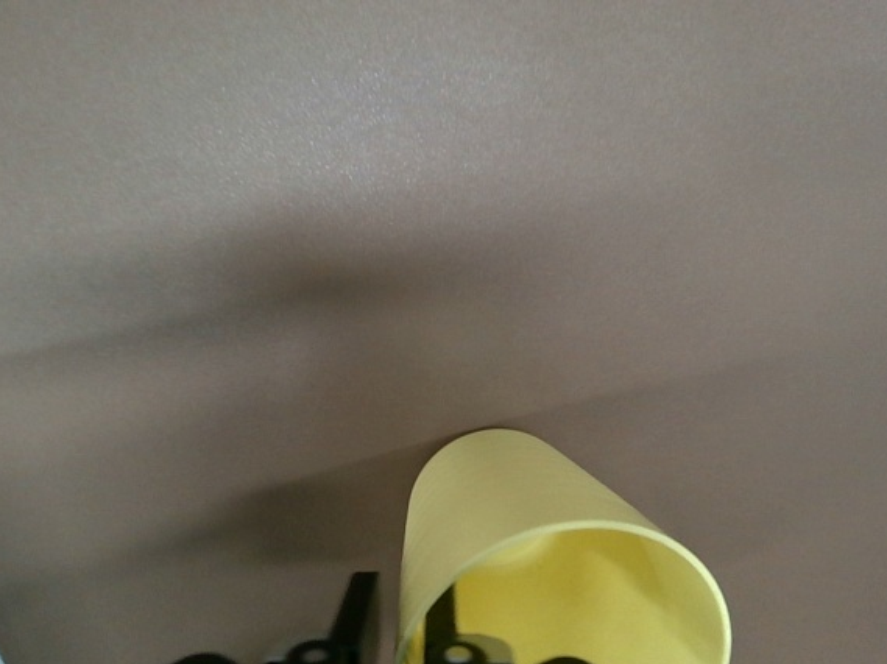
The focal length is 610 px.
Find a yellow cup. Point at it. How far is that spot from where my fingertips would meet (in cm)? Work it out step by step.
Where the fingertips would meet: at (403, 609), depth ≈ 16.4 cm
Yellow cup: at (558, 569), depth ≈ 20.4 cm
Ahead = object depth − fingertip depth = 20.4 − 16.4 = 4.0 cm
Right of the fingertips ≈ 5.0 cm
Down from the fingertips ≈ 0.2 cm
Straight-line distance = √(ahead² + right² + down²) = √(4.0² + 5.0² + 0.2²) = 6.4 cm
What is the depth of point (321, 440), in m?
0.195
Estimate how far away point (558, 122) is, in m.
0.178
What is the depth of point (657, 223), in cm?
19.1
